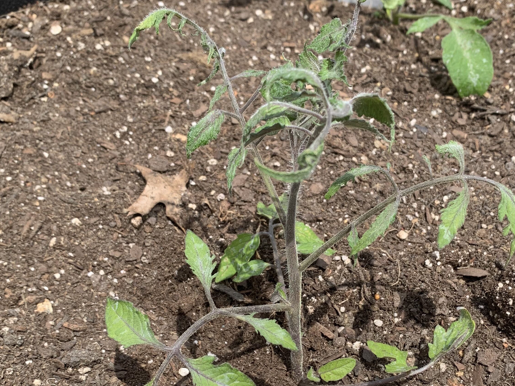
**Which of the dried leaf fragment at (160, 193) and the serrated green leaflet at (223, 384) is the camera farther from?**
dried leaf fragment

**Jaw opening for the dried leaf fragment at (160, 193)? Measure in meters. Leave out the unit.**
0.038

